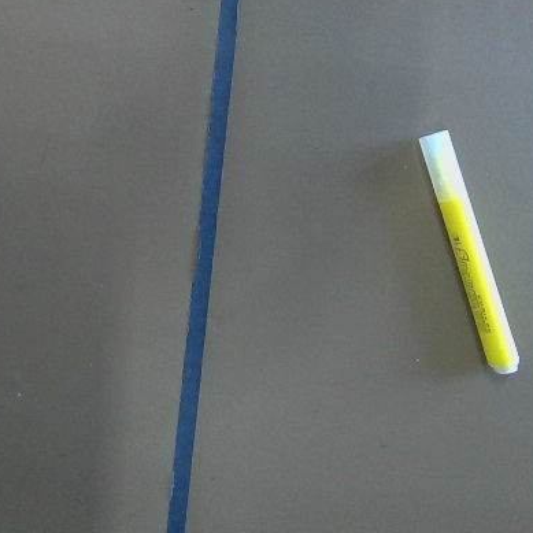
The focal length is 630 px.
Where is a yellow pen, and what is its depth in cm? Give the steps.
Pixel: (498, 344)
Edge pixels: (433, 135), (507, 373)
Apparent size = sqrt((507 - 433)^2 + (373 - 135)^2) = 249 px
Physical size ≈ 13.0 cm
Distance = focal length * physical size / apparent size = 630 * 13.0 / 249 = 32.9 cm
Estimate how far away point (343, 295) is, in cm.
34.1
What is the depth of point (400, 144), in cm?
33.9
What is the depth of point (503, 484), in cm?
34.2
